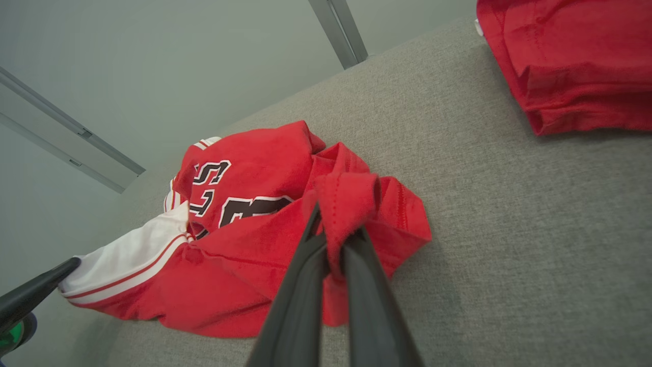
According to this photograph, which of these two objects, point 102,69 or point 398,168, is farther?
point 102,69

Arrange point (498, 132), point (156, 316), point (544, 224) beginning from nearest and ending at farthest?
point (544, 224) < point (498, 132) < point (156, 316)

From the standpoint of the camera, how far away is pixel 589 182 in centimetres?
12.8

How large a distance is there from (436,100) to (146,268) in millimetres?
316

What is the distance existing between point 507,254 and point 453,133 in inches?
3.72

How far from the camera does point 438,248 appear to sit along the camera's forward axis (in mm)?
148

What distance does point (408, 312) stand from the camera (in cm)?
13.9

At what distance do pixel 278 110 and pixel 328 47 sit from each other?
329mm

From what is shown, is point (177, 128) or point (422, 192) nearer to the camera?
point (422, 192)

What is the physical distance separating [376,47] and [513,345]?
641 millimetres

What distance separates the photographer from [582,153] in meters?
0.138

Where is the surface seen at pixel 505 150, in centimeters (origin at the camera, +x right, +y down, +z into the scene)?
(11.5, -2.0, 16.1)

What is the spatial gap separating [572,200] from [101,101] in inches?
42.31

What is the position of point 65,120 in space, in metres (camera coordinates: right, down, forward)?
(-0.880, -0.206, 0.805)

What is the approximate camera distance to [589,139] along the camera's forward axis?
0.140 m

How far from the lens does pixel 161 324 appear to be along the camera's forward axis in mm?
226

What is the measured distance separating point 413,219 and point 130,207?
20.85 inches

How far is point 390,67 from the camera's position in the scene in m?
0.296

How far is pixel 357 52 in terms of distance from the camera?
24.39 inches

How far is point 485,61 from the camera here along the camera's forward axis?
0.726 ft

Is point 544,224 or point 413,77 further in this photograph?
point 413,77

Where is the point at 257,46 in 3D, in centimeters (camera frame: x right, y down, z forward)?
(-17.1, -33.5, 61.9)

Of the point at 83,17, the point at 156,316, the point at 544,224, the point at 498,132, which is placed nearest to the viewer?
the point at 544,224
